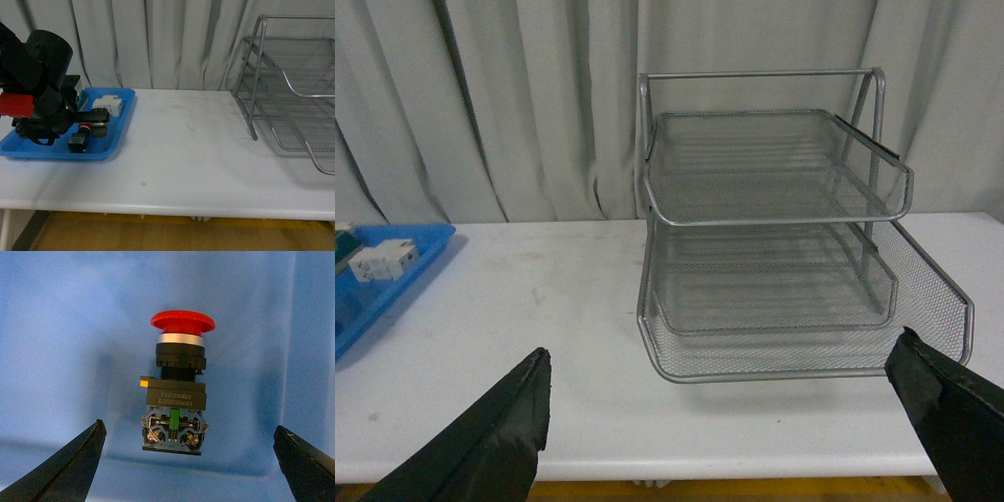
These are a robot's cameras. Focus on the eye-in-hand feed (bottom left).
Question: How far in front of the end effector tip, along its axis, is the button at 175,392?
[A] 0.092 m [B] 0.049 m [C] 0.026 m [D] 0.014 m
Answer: D

